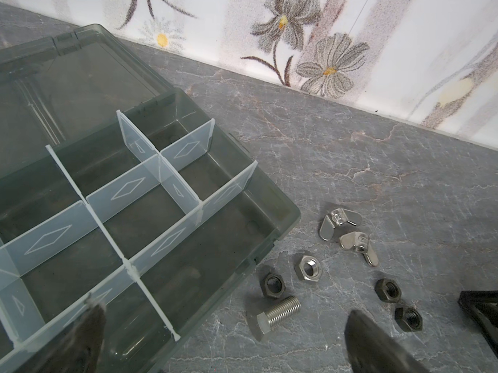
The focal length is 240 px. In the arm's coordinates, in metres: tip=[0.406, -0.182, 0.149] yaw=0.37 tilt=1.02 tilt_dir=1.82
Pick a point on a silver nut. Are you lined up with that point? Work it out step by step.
Silver nut: at (308, 269)
Spot straight below the gripper: (191, 331)
Offset right in the picture ≈ 0.119 m
Offset up in the picture ≈ 0.050 m
Picture right, in the arm's axes = (cos(yaw), sin(yaw)) = (cos(0.37), sin(0.37)) = (0.932, 0.362)
Picture up, in the arm's axes = (-sin(yaw), cos(yaw)) = (-0.362, 0.932)
Move = offset right × picture right + offset up × picture up = 0.119 × (0.932, 0.362) + 0.050 × (-0.362, 0.932) = (0.093, 0.090) m
Target = tip + move = (0.406, -0.182) + (0.093, 0.090) = (0.499, -0.092) m
Length of the move = √(0.093² + 0.090²) = 0.129 m
Lined up (within 0.02 m)? 0.129 ≥ 0.02, so no
